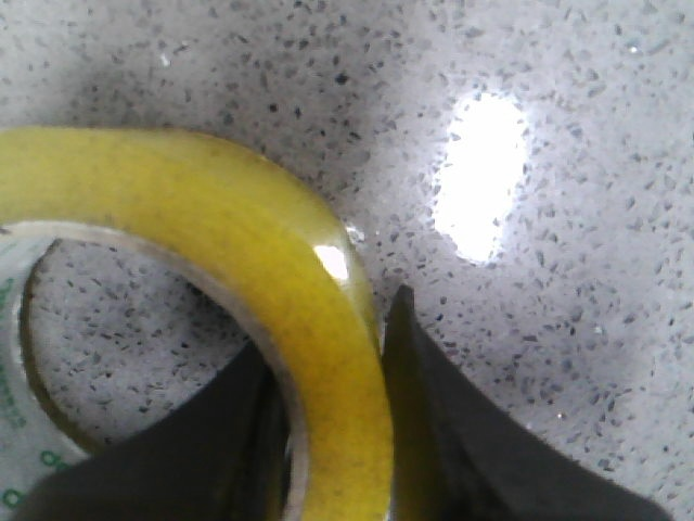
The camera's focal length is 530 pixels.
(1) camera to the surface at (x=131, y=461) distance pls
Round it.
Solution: 7 centimetres from the camera.
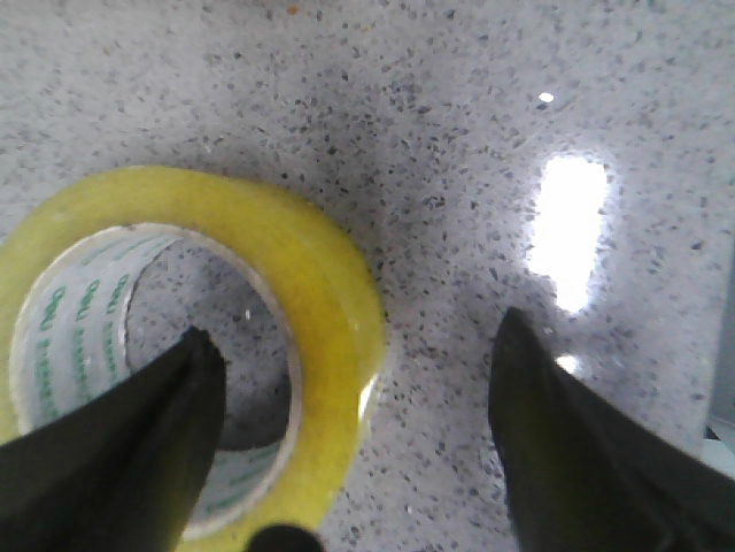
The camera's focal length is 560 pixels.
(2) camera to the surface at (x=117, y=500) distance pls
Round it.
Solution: 7 centimetres from the camera.
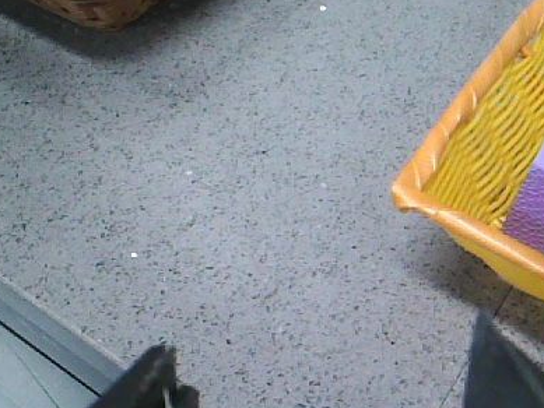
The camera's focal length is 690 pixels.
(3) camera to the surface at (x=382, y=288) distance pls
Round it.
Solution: 36 centimetres from the camera.
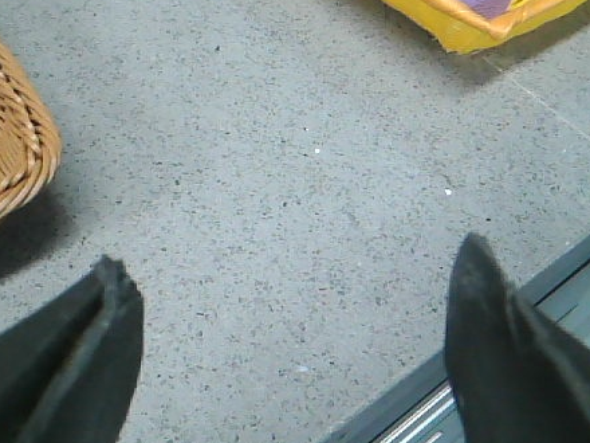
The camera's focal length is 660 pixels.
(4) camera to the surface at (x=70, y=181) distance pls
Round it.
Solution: 37 centimetres from the camera.
